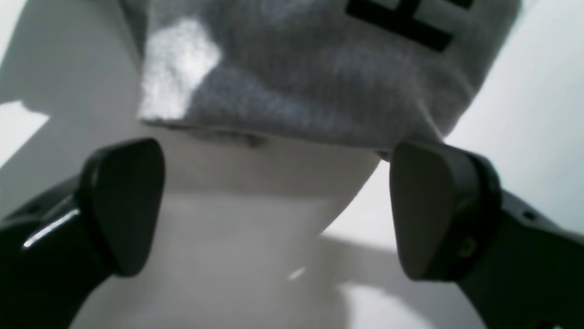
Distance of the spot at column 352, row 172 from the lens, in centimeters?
around 15.7 cm

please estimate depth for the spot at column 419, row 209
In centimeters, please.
around 8.0 cm

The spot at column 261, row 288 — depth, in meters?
around 0.171 m

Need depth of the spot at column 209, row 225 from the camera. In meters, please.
around 0.175 m

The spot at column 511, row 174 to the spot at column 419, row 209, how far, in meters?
around 0.088 m

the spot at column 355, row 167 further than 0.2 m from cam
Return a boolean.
false

